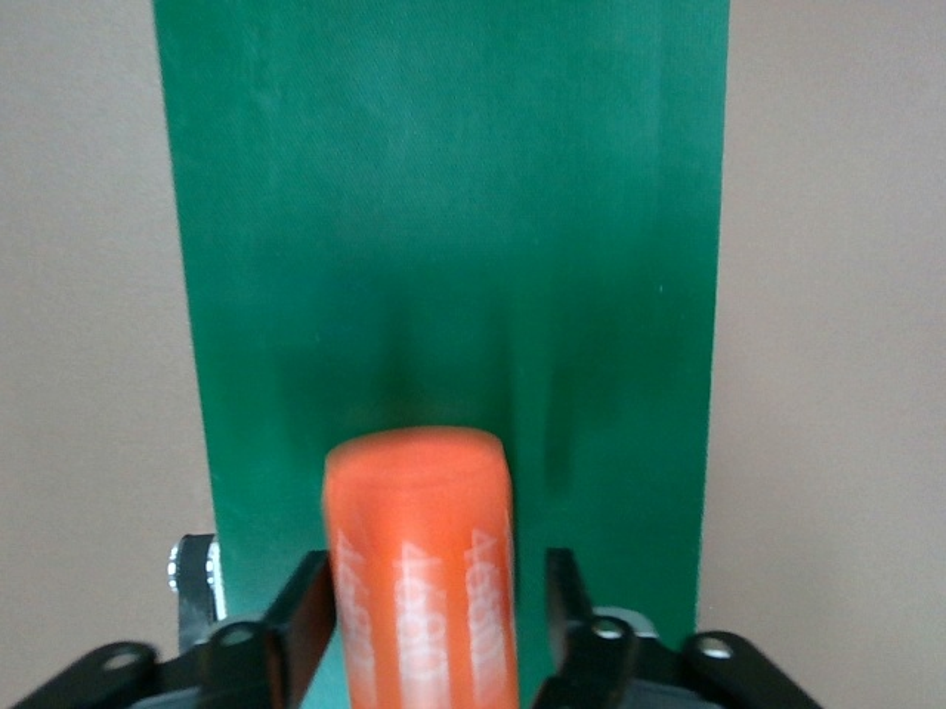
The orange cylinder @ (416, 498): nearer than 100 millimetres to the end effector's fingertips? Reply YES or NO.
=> YES
